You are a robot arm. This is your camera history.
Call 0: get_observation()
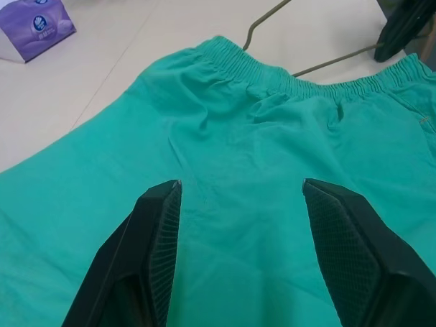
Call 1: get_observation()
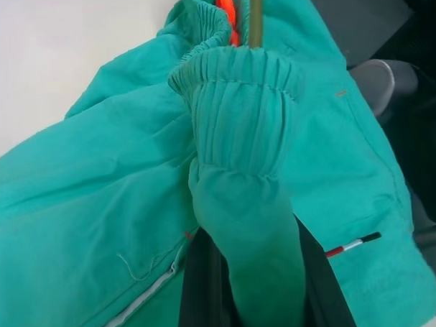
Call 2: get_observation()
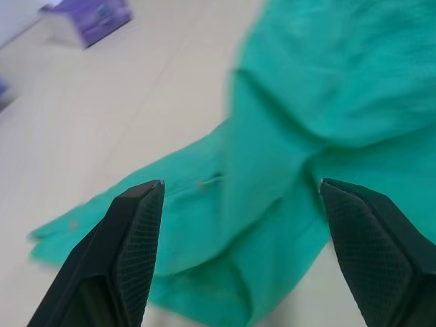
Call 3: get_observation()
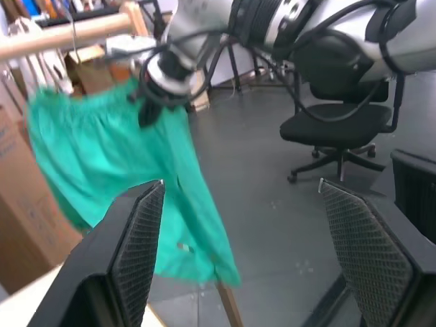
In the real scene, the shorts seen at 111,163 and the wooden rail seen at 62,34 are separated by 0.190 metres, point to point.
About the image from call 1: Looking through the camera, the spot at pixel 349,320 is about 0.055 metres away.
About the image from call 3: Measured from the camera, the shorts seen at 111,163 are 0.406 metres away.
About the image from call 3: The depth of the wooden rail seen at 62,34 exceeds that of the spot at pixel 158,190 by 0.290 metres.
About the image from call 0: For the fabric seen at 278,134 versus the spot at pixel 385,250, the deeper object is the fabric seen at 278,134.
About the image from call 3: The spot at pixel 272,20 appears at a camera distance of 0.258 metres.
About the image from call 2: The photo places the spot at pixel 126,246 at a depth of 0.066 metres.
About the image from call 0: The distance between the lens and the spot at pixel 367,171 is 0.215 metres.
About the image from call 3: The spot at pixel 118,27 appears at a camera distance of 0.464 metres.
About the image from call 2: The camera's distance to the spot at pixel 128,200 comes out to 0.078 metres.
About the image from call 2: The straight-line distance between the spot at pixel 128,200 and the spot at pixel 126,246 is 0.016 metres.
